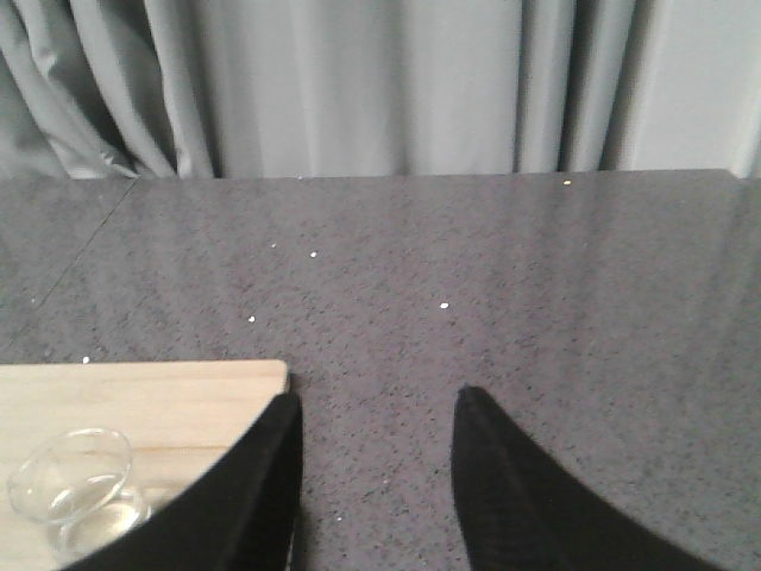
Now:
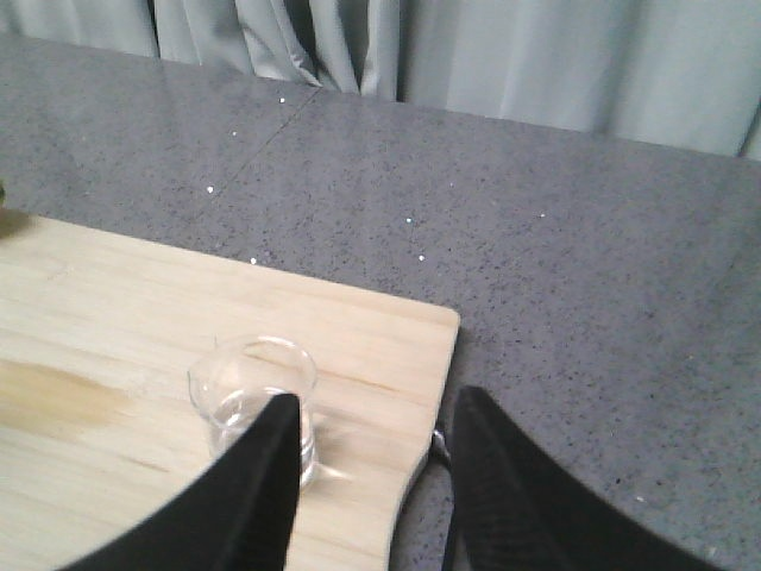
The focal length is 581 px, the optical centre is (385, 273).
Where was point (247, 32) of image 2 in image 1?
[52, 140]
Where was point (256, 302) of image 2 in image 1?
[88, 400]
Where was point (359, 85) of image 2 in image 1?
[175, 169]
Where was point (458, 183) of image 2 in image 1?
[280, 243]
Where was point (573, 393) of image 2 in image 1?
[395, 406]
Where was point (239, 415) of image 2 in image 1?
[76, 508]
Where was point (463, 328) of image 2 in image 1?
[295, 374]
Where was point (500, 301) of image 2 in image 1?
[326, 342]
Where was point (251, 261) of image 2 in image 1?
[83, 360]
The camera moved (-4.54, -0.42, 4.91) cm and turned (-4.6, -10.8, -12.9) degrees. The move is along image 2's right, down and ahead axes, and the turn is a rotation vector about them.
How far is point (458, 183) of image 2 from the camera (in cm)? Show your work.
In image 1: (280, 243)
Lens distortion: small
Without the rotation = (280, 243) rotated by (4.6, 10.8, 12.9) degrees = (404, 187)
Parallax in x = 404 − 458 = -54 px
Pixels from centre = 404 − 385 = 19 px
Depth = (focal length × move right − pixels from centre × move ahead) / parallax = (581 × (-4.54) − 19 × 4.91) / (-54) = (-2637.74 − 93.29) / (-54) = -2731.03 / (-54) = 50.6 cm
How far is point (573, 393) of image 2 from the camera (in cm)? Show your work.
In image 1: (395, 406)
Lens distortion: small
Without the rotation = (395, 406) rotated by (4.6, 10.8, 12.9) degrees = (479, 371)
Parallax in x = 479 − 573 = -94 px
Pixels from centre = 479 − 385 = 94 px
Depth = (focal length × move right − pixels from centre × move ahead) / parallax = (581 × (-4.54) − 94 × 4.91) / (-94) = (-2637.74 − 461.54) / (-94) = -3099.28 / (-94) = 33.0 cm
